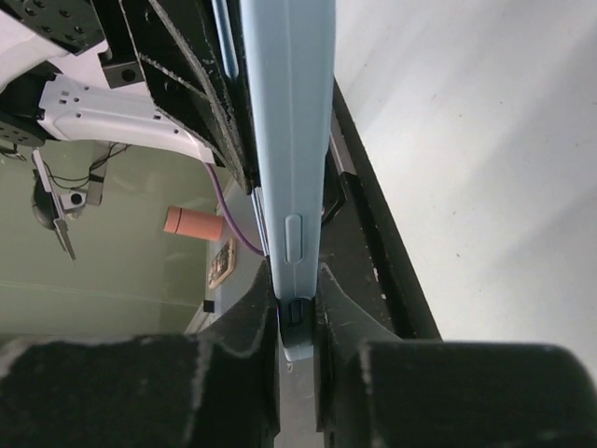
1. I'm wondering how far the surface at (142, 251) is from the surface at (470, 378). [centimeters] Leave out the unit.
169.7
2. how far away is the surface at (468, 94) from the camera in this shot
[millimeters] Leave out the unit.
299
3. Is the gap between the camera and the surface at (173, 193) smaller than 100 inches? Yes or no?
yes
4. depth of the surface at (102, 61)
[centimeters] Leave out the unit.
16.6
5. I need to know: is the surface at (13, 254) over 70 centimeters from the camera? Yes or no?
yes
